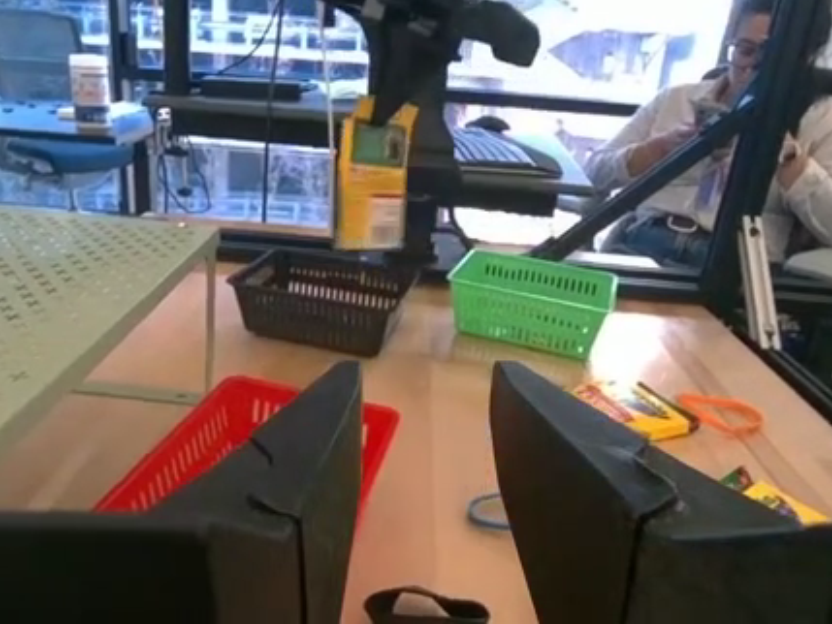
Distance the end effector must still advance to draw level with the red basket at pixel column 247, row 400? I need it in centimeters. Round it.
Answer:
25
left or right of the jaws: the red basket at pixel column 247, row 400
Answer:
left
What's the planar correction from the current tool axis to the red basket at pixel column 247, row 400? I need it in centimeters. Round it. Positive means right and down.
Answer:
(-9, 15)
